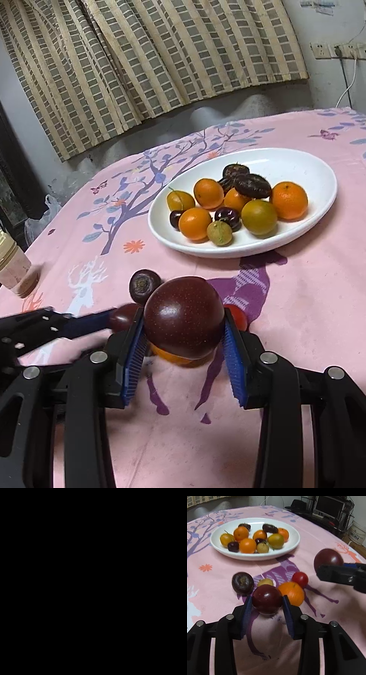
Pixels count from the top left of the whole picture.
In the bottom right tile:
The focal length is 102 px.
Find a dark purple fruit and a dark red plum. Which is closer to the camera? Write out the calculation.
Dark purple fruit: pixel (242, 583), depth ≈ 15.5 cm
Dark red plum: pixel (267, 599), depth ≈ 11.2 cm
Compare the depths: 11.2 < 15.5
Answer: dark red plum
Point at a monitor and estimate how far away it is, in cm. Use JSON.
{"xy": [329, 506], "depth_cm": 97.9}
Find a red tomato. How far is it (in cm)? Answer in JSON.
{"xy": [300, 579], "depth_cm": 16.7}
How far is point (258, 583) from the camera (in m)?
0.165
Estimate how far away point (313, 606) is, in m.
0.156
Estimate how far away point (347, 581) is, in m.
0.076
